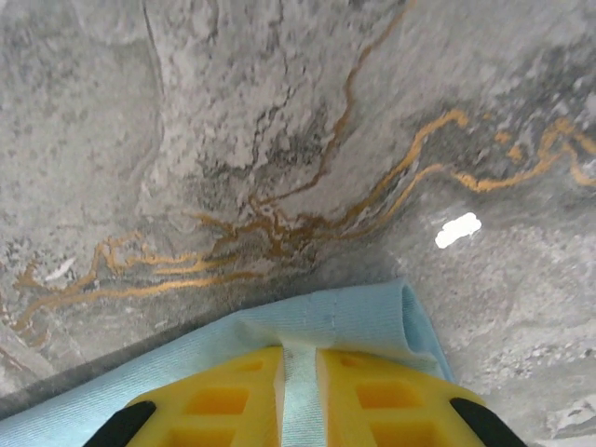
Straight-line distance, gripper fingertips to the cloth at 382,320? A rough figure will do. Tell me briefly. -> About 1in straight-line.
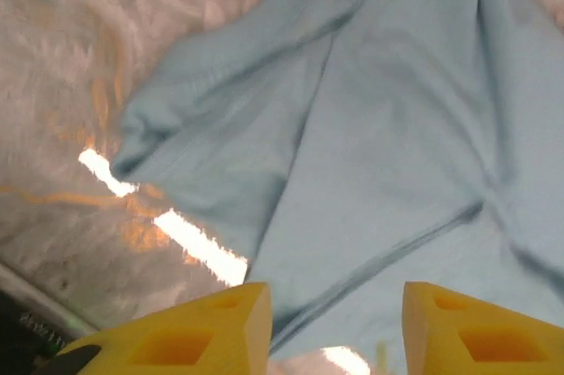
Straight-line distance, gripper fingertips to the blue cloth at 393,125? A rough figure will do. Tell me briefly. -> About 6in straight-line.
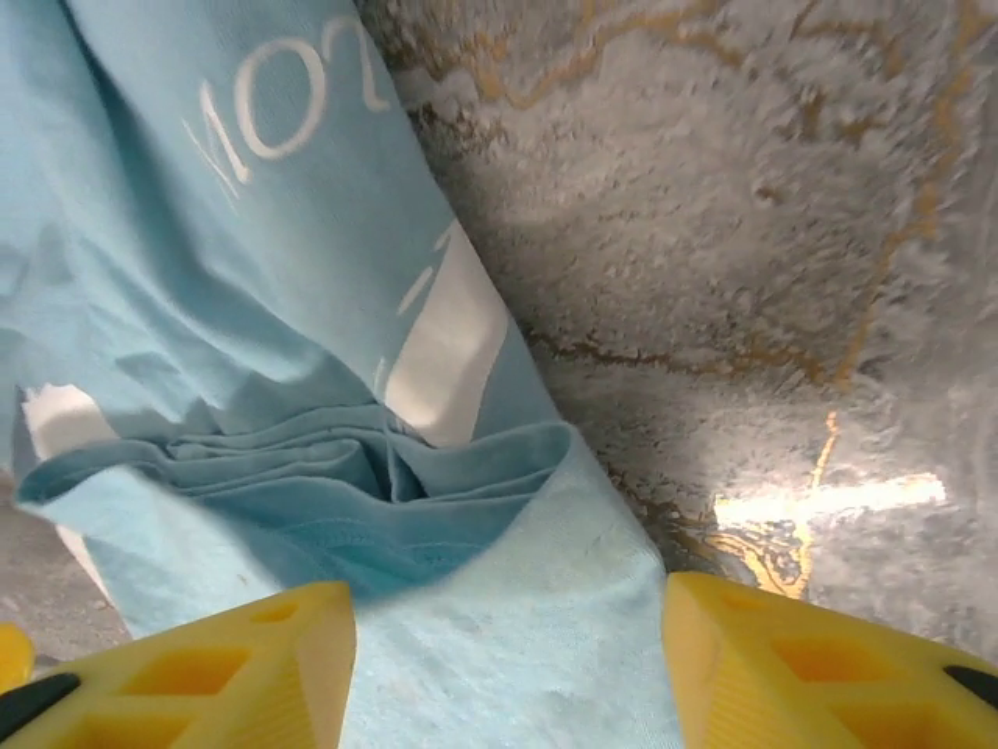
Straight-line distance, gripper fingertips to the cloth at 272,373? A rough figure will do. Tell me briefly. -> About 3in straight-line.
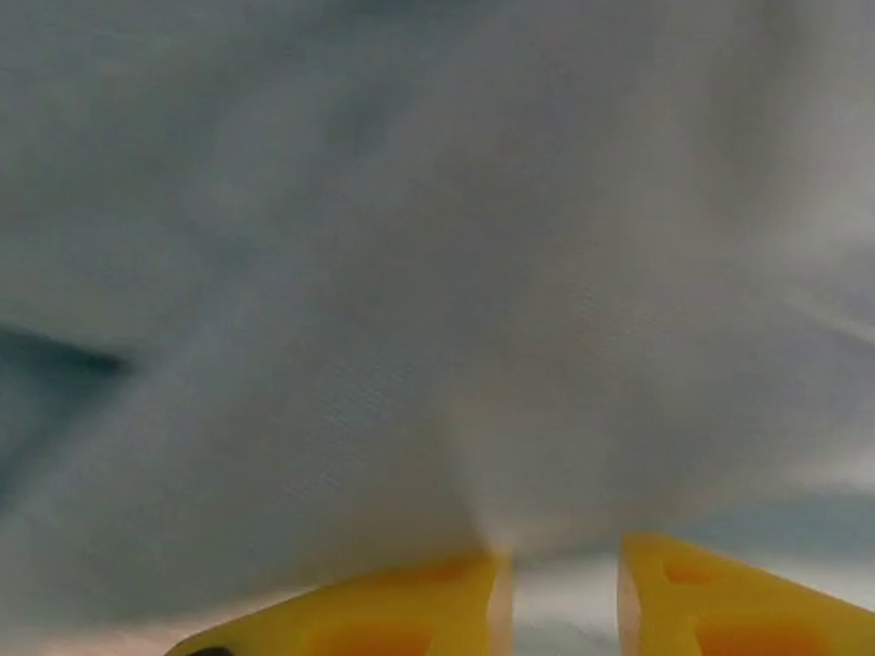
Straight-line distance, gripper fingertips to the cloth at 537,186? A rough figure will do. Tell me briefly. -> About 2in straight-line.
